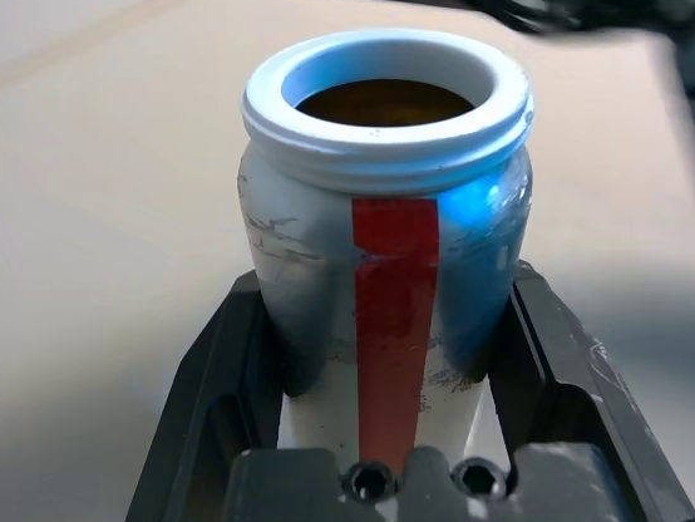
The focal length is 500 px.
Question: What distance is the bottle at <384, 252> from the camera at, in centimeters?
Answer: 7.1

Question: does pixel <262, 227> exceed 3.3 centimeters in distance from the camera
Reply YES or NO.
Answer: YES

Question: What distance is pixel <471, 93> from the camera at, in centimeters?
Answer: 8.6

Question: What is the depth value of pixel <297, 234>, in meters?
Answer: 0.074

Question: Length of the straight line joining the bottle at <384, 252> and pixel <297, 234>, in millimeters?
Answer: 13

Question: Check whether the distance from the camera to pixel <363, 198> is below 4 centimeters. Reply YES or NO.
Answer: NO

